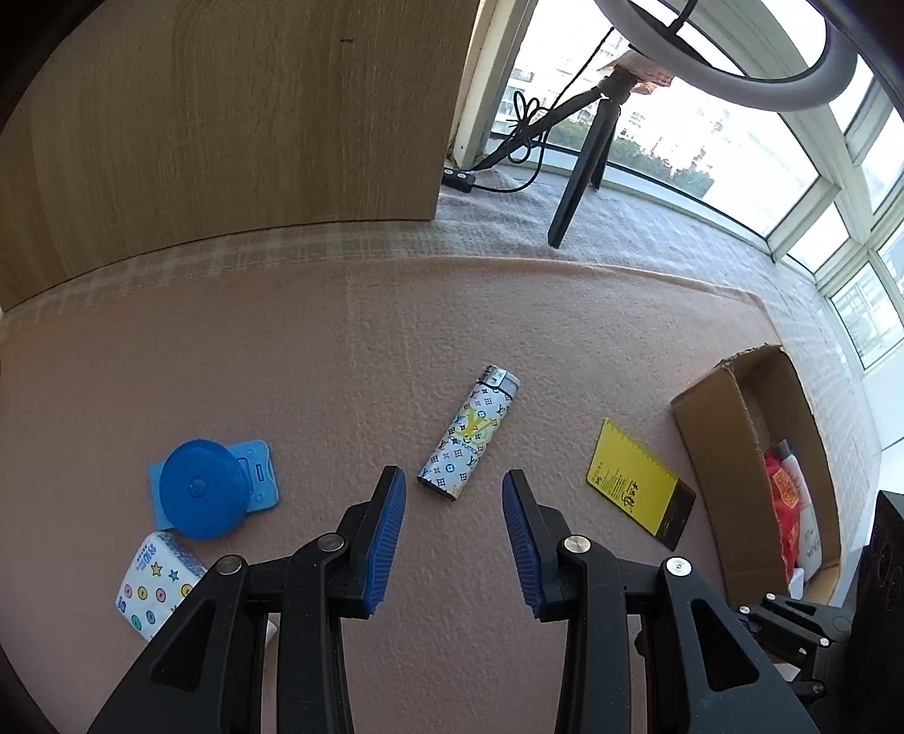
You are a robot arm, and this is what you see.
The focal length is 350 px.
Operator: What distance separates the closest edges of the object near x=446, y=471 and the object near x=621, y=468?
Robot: 6.4 centimetres
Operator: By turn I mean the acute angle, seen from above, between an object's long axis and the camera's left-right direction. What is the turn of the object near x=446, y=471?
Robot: 60 degrees
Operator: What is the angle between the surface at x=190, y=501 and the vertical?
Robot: 87 degrees
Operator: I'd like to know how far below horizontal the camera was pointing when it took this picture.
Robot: 58 degrees
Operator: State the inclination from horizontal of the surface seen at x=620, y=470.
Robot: 1 degree
